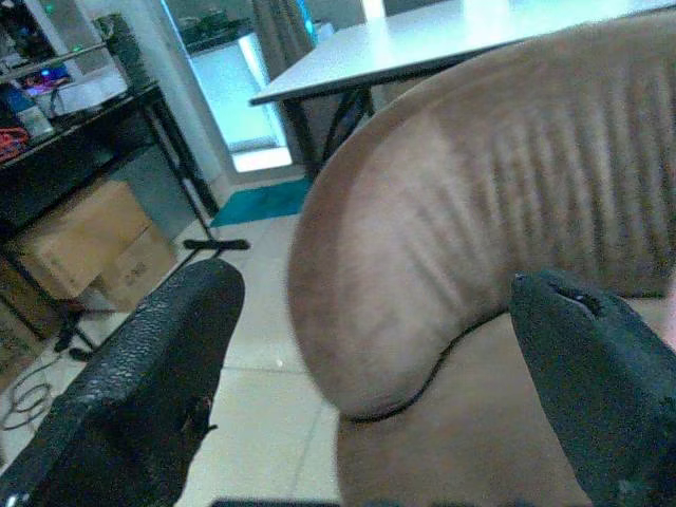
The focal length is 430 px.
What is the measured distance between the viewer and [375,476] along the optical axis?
534mm

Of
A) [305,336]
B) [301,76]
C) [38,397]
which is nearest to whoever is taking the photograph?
[305,336]

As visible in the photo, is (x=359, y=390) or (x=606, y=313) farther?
(x=359, y=390)

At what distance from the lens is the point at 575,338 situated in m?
0.075

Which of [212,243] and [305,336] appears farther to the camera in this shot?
[212,243]

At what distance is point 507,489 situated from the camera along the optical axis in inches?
17.97

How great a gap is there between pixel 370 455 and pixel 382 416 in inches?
2.08

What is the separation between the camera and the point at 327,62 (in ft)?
3.124

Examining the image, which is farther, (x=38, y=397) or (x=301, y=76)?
(x=38, y=397)

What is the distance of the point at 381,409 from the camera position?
0.562 metres

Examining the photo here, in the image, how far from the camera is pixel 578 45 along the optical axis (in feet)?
1.891

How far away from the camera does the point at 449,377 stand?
0.609 m

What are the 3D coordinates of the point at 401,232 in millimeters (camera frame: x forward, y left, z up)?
(557, -77, 26)

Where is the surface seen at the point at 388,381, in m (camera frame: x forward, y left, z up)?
(0.543, -0.058, -0.162)

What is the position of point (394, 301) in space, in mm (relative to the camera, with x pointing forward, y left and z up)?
(542, -66, -61)

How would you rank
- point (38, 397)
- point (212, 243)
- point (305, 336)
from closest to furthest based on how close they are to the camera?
1. point (305, 336)
2. point (38, 397)
3. point (212, 243)

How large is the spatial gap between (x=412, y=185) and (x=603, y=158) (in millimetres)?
253

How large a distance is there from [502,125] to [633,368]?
583mm

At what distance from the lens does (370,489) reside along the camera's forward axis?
52.7cm

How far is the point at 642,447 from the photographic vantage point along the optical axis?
0.062 metres

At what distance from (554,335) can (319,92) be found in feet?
2.677

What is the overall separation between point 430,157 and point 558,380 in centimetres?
53.1

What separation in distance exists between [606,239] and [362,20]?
104.2 centimetres
